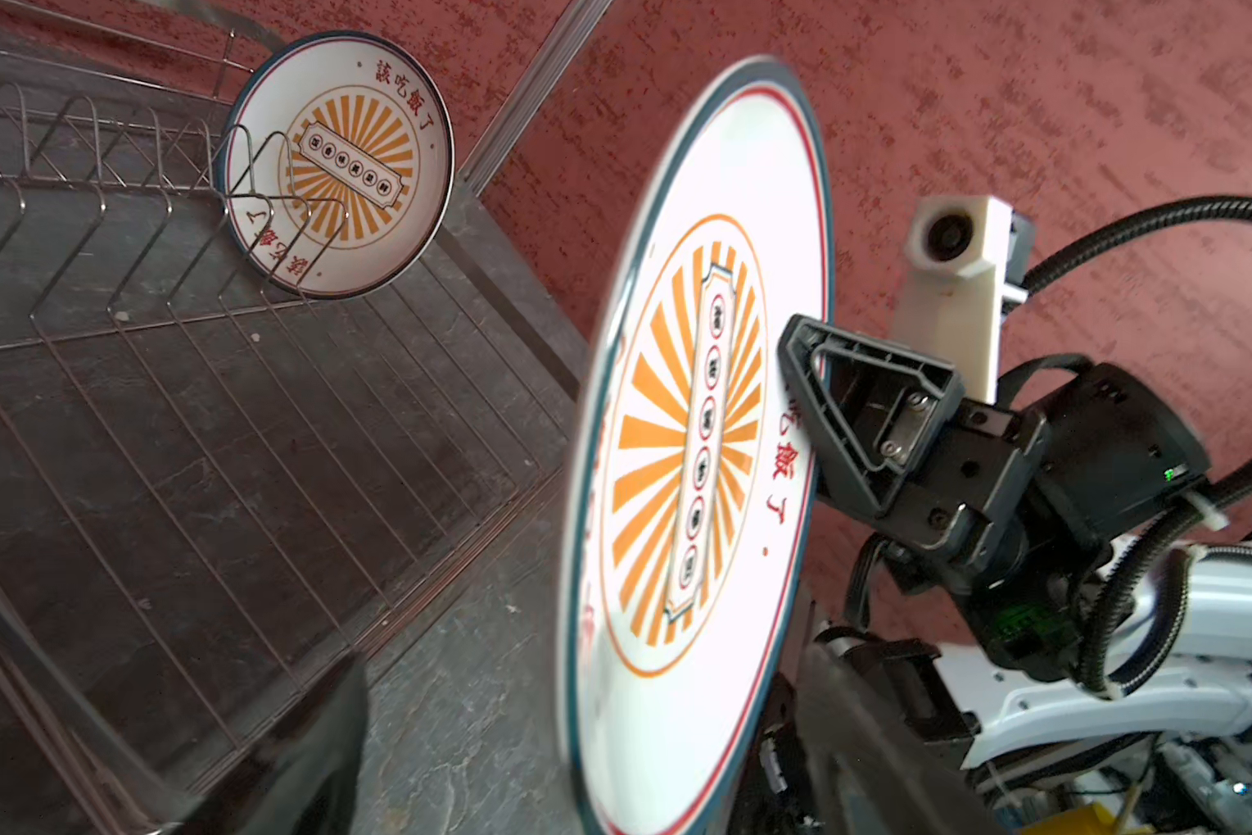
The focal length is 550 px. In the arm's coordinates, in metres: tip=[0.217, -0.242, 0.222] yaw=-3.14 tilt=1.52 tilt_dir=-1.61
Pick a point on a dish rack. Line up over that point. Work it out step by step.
Dish rack: pixel (183, 474)
Spot straight below the gripper: (578, 685)
Offset right in the picture ~ -0.099 m
Offset up in the picture ~ 0.170 m
Picture right, in the arm's axes = (cos(yaw), sin(yaw)) = (cos(-3.14), sin(-3.14)) = (-1.000, -0.002)
Picture up, in the arm's axes = (-sin(yaw), cos(yaw)) = (0.002, -1.000)
Move = offset right * picture right + offset up * picture up = -0.099 * (-1.000, -0.002) + 0.170 * (0.002, -1.000) = (0.099, -0.170) m
New position = tip + move = (0.217, -0.242) + (0.099, -0.170) = (0.316, -0.412) m
Length of the move = sqrt(0.099**2 + (-0.170)**2) = 0.197 m
Already lined up (within 0.02 m)? 0.197 >= 0.02, so no
